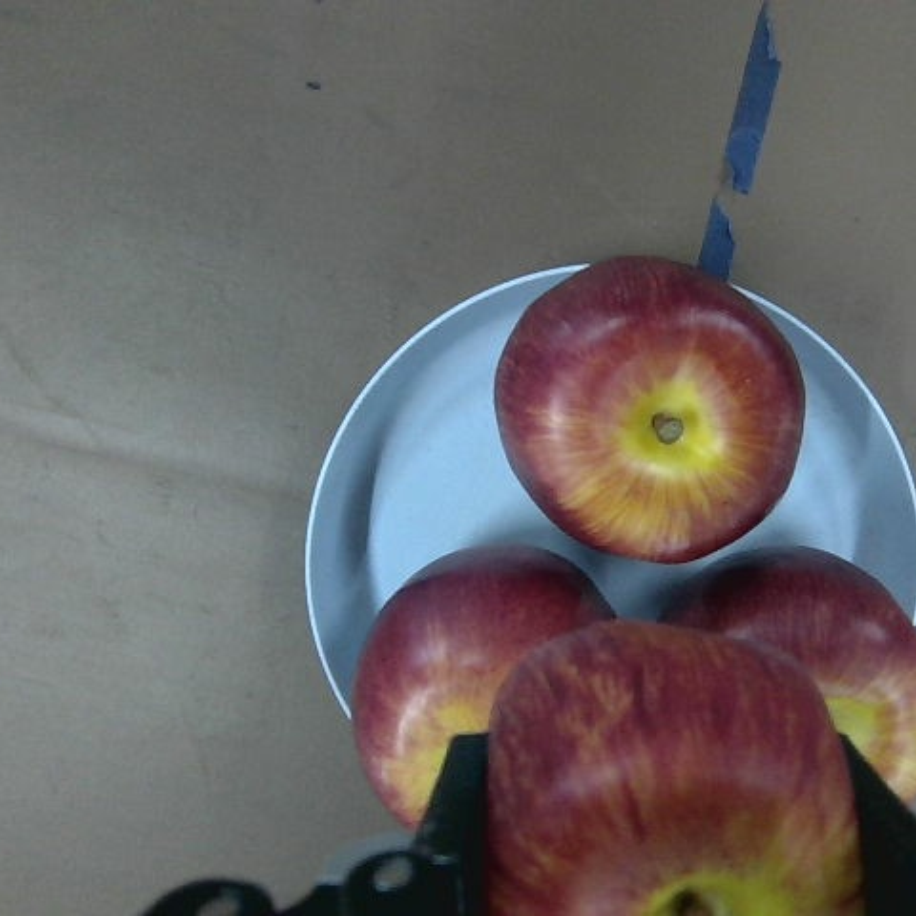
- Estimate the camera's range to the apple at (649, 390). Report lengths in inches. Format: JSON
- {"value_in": 7.9}
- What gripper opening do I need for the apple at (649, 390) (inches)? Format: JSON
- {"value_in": 3.0}
